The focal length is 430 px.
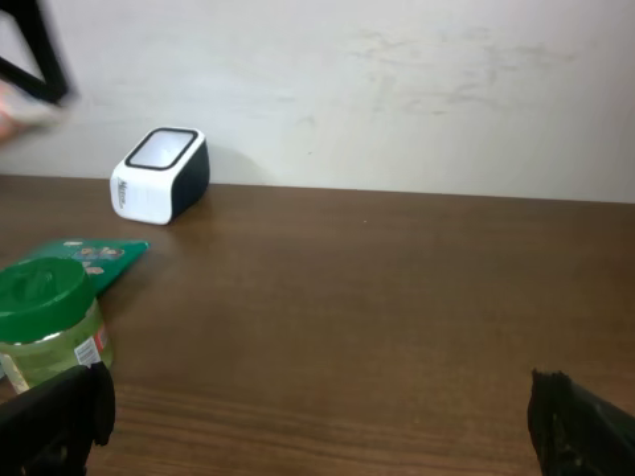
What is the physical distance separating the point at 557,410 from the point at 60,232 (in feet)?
1.847

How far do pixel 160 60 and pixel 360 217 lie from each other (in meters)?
0.342

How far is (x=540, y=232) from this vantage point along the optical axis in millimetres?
520

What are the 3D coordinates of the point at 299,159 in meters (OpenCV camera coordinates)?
(-0.026, -0.114, 0.620)

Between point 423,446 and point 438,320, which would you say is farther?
point 438,320

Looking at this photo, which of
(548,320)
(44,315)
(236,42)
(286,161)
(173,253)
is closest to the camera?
(44,315)

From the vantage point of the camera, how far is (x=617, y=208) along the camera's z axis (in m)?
0.582

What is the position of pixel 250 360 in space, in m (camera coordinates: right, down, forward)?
(-0.052, 0.096, 0.335)

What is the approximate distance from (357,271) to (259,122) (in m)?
0.279

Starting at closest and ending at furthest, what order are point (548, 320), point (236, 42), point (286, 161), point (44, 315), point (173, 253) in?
point (44, 315), point (548, 320), point (173, 253), point (236, 42), point (286, 161)

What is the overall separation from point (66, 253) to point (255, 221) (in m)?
0.212

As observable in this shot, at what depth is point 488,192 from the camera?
24.15 inches

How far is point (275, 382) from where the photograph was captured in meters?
0.315

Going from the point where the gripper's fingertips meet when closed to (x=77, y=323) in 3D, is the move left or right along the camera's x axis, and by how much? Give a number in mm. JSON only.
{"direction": "left", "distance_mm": 155}

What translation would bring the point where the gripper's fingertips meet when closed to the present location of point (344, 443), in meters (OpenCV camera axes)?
(0.019, 0.096, 0.177)

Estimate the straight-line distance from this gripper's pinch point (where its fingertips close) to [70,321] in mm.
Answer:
239

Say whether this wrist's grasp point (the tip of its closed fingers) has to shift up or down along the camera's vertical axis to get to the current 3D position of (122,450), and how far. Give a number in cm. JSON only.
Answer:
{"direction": "down", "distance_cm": 9.9}

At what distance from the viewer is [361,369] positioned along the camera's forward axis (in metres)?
0.327

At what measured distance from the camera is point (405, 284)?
424mm

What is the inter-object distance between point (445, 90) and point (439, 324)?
325mm

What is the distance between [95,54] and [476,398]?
0.617 meters

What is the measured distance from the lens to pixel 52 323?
26.5 centimetres

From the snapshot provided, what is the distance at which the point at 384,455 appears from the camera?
26.5 centimetres

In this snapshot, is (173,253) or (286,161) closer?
(173,253)

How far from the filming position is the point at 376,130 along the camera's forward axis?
58.7 cm

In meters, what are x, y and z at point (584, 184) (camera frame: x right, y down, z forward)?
(0.367, -0.074, 0.592)

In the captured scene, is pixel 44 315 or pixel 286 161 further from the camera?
pixel 286 161
